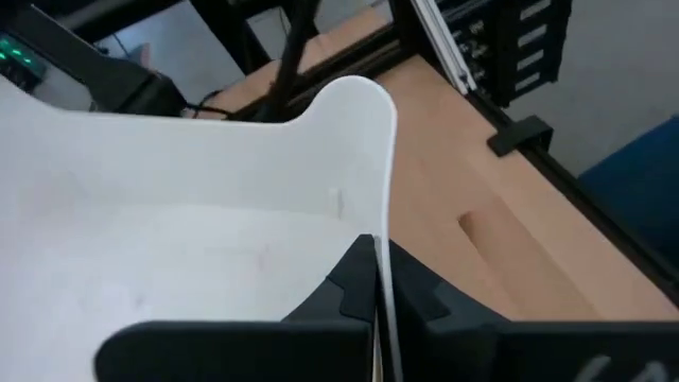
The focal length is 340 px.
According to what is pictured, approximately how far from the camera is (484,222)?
1.071ft

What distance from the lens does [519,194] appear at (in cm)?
32.7

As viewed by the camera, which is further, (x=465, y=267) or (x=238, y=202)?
(x=465, y=267)

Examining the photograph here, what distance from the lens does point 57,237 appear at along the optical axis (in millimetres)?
198

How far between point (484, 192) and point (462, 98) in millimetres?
139

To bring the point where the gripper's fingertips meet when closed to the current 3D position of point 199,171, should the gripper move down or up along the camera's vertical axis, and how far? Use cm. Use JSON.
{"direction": "up", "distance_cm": 3.3}

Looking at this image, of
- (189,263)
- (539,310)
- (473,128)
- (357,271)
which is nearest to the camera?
(357,271)

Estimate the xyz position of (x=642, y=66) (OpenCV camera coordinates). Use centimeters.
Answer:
(93.0, -39.7, 105.3)

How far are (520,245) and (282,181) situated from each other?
0.225m

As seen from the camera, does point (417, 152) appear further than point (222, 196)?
Yes

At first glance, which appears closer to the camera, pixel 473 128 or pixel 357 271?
pixel 357 271

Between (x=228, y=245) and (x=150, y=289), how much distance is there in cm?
4.6

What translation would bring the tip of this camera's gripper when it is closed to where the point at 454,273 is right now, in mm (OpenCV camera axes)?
(92, 53, 202)

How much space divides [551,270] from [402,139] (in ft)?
0.695

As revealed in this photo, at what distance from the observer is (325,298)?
66mm

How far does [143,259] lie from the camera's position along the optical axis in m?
0.191

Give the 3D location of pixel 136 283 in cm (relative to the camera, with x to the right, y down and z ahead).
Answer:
(-11.1, 4.8, 18.4)

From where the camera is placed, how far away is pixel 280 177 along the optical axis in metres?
0.197

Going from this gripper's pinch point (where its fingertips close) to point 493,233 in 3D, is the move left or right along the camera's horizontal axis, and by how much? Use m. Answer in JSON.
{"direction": "right", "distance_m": 0.130}

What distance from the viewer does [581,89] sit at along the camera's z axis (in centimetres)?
107.6

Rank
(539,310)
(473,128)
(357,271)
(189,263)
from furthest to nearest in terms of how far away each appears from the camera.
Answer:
(473,128)
(539,310)
(189,263)
(357,271)

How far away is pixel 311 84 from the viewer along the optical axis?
50.9cm

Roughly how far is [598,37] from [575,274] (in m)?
1.272

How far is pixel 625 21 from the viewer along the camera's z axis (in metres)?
1.159

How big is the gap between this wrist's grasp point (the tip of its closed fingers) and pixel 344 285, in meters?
0.039

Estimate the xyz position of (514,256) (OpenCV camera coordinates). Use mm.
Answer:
(151, 54, 300)

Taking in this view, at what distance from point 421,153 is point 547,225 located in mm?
151
